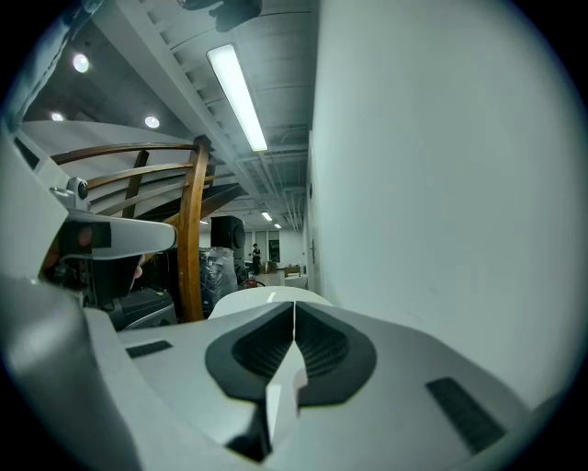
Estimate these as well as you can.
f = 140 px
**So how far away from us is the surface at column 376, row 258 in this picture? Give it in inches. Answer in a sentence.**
Along the camera's viewing axis, the surface at column 376, row 258 is 10.3 in out.

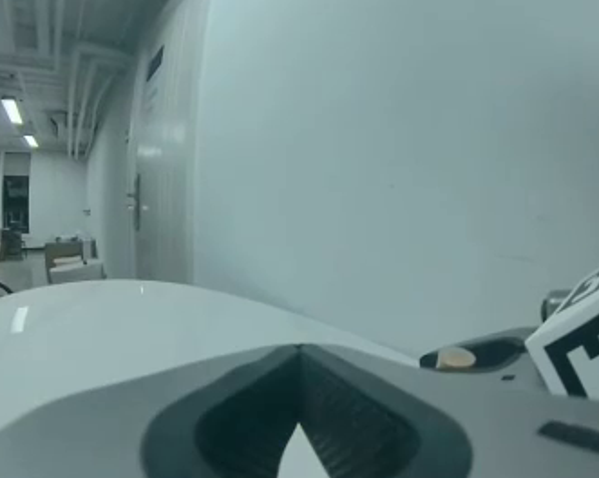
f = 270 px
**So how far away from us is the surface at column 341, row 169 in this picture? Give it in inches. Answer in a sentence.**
Along the camera's viewing axis, the surface at column 341, row 169 is 16.3 in out.

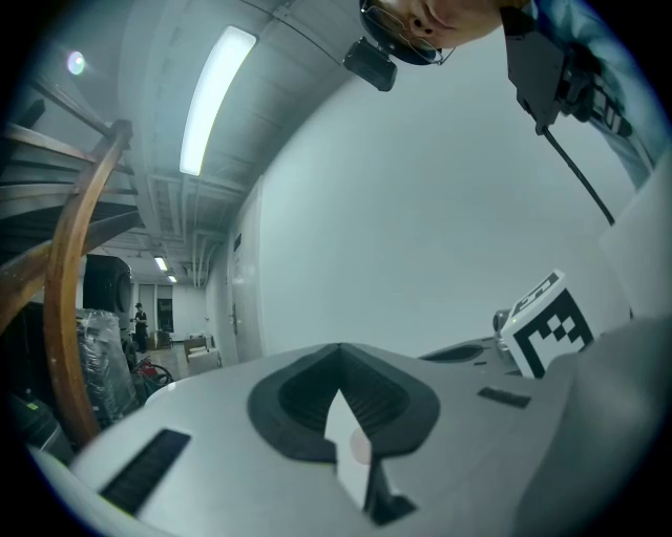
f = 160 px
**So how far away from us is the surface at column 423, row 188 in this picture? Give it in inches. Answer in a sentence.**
Along the camera's viewing axis, the surface at column 423, row 188 is 11.6 in out.

